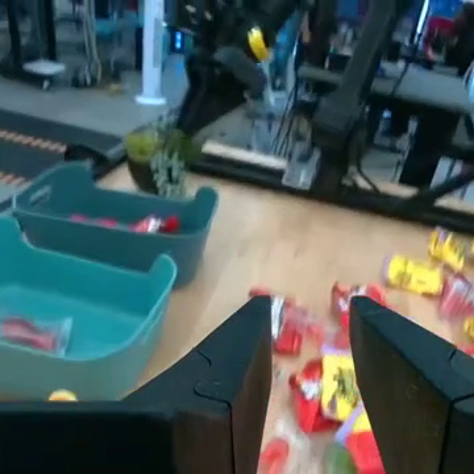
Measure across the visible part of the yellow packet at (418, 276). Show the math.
True size ≈ 7.9 cm
Endpoints: (384, 268), (442, 283)
Size in pixels = √((442 − 384)² + (283 − 268)²) = 60 px
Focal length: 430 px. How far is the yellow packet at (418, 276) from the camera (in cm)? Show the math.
Depth = focal length × true size / size in pixels = 430 × 7.9 / 60 = 56.6 cm
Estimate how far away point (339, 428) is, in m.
0.356
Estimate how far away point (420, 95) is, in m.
1.098
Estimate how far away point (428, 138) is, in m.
1.139
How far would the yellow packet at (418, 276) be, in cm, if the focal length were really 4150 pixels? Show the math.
Depth = focal length × true size / size in pixels = 4150 × 7.9 / 60 = 546.4 cm
